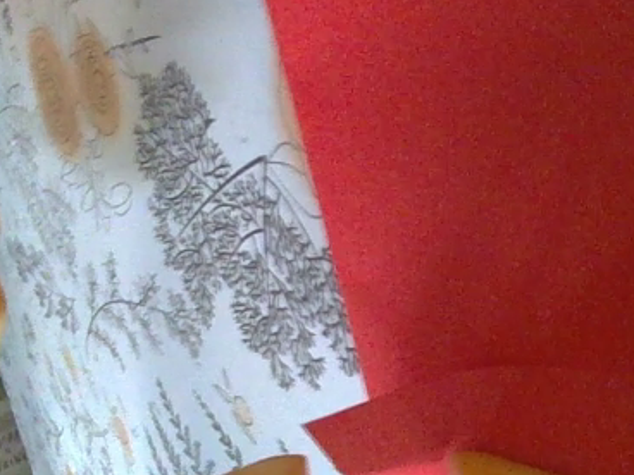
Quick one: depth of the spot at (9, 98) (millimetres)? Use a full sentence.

The spot at (9, 98) is at a depth of 258mm.

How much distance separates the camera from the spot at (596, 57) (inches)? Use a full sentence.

The spot at (596, 57) appears at a camera distance of 2.4in.

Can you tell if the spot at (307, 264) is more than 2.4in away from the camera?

Yep

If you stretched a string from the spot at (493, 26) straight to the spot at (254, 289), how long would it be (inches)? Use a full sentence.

The spot at (493, 26) and the spot at (254, 289) are 3.1in apart.

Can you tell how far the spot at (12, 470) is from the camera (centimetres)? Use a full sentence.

The spot at (12, 470) is at a depth of 62.6cm.

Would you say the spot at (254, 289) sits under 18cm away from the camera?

Yep

